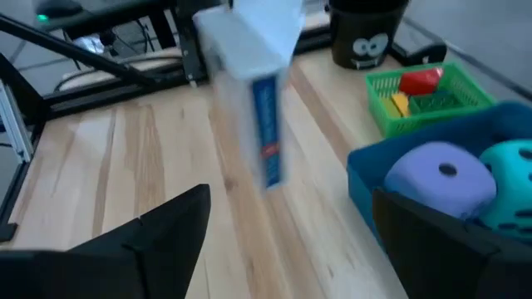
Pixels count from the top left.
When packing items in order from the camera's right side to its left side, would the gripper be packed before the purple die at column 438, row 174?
no
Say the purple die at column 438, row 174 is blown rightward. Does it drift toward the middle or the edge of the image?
the edge
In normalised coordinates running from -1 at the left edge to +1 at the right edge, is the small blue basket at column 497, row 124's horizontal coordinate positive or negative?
positive
